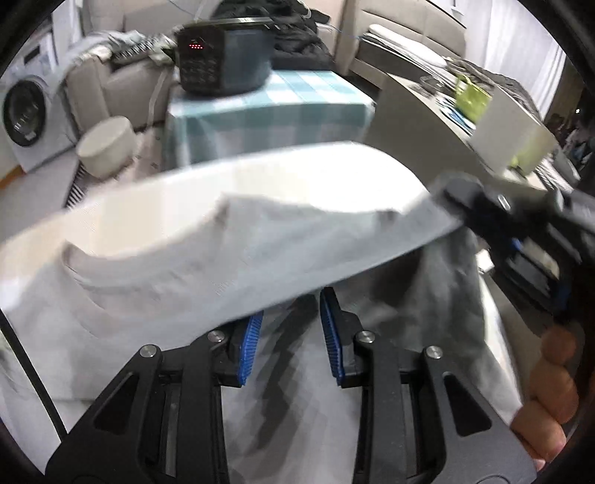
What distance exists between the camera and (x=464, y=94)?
393 mm

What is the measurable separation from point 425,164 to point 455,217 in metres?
0.360

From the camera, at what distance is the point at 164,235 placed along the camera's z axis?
194 millimetres

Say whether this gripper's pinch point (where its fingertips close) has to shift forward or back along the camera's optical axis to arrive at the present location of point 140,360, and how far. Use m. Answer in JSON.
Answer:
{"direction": "back", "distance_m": 0.073}

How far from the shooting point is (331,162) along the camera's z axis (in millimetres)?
276

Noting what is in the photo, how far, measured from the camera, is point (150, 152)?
3.108 feet

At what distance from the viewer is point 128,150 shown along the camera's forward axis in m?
0.827

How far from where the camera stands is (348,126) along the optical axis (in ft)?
2.263

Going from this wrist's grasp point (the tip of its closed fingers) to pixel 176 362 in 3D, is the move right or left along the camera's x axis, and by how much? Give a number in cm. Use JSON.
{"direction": "left", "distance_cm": 4.1}

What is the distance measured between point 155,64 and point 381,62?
5.589 feet

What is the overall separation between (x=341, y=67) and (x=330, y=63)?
1290 mm

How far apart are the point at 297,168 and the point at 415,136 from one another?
13.19 inches

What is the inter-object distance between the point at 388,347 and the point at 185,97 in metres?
0.731

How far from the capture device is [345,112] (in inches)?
25.48

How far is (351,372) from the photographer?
66mm

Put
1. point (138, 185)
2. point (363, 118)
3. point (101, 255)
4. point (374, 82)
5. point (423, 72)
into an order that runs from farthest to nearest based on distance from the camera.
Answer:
point (374, 82)
point (423, 72)
point (363, 118)
point (138, 185)
point (101, 255)

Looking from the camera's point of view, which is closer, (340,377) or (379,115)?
(340,377)

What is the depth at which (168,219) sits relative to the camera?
0.204 m

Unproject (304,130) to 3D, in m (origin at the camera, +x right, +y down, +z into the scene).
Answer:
(0.036, -0.322, 0.652)

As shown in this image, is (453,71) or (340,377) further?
(453,71)

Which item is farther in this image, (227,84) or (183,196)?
(227,84)

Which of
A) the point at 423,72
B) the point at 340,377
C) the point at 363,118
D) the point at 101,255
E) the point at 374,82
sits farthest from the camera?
the point at 374,82

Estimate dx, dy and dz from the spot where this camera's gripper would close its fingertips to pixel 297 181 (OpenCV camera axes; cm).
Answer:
(0.6, -9.4, 12.0)

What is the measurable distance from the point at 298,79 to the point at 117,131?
2.695 ft

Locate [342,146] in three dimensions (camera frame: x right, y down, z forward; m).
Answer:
(0.071, -0.125, 0.301)

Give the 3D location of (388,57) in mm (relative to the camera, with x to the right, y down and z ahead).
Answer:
(793, -1457, 1334)

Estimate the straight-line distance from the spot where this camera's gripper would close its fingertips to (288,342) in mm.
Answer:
36
